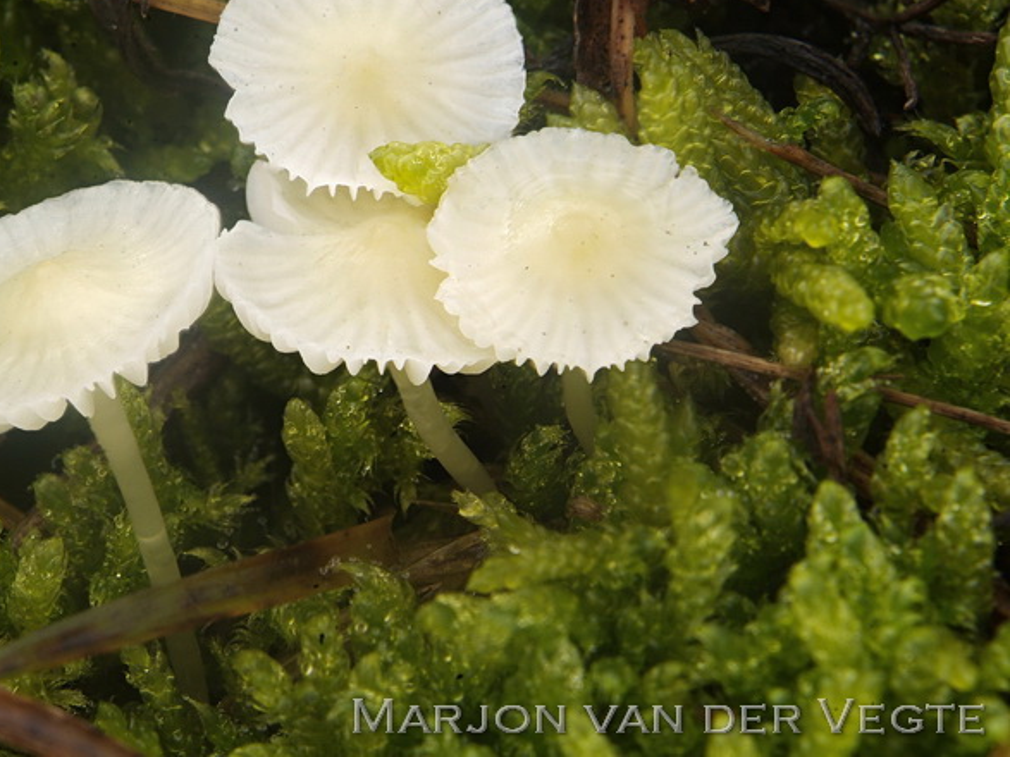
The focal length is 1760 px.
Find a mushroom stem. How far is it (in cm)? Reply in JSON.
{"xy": [147, 527], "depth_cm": 6.4}
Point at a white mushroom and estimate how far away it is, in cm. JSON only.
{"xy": [64, 326], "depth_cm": 6.0}
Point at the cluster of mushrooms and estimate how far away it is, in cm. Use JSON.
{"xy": [326, 231], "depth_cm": 6.2}
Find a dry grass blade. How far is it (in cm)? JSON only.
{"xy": [197, 599], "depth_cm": 6.0}
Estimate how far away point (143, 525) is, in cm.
6.4
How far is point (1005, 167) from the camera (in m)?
0.06
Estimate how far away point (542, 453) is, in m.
0.07
